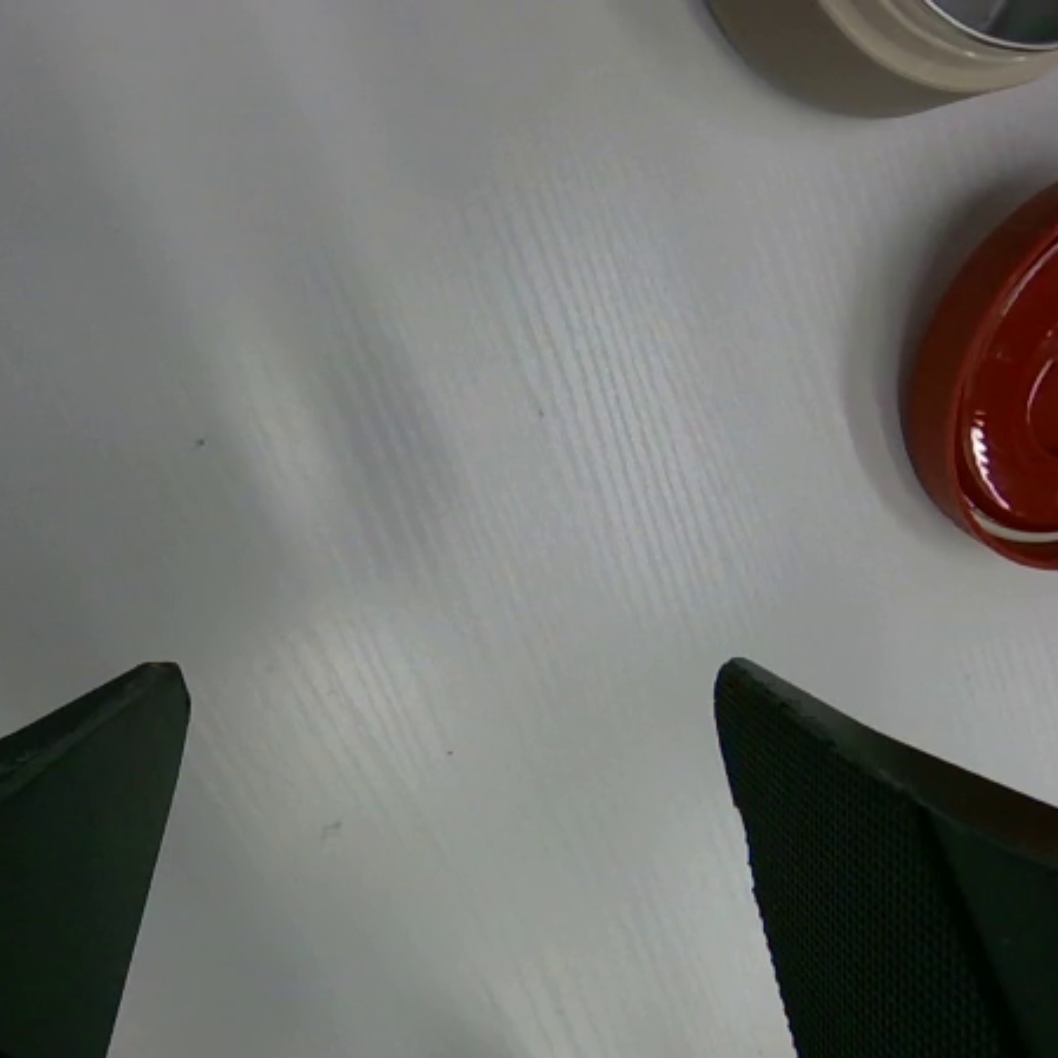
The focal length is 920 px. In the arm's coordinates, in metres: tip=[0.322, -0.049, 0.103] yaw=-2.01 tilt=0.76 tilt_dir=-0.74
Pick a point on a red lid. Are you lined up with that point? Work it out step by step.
Red lid: pixel (1045, 387)
Where the gripper would land if lowered vertically: (352, 590)
Gap right in the picture ≈ 0.200 m
Gap up in the picture ≈ 0.052 m
Picture right, in the arm's axes = (cos(yaw), sin(yaw)) = (cos(-2.01), sin(-2.01)) = (-0.425, -0.905)
Picture up, in the arm's axes = (-sin(yaw), cos(yaw)) = (0.905, -0.425)
Move = gap right × picture right + gap up × picture up = 0.200 × (-0.425, -0.905) + 0.052 × (0.905, -0.425) = (-0.038, -0.203) m
Target = tip + move = (0.322, -0.049) + (-0.038, -0.203) = (0.284, -0.252) m
Length of the move = √((-0.038)² + (-0.203)²) = 0.207 m
Lined up (within 0.02 m)? 0.207 ≥ 0.02, so no
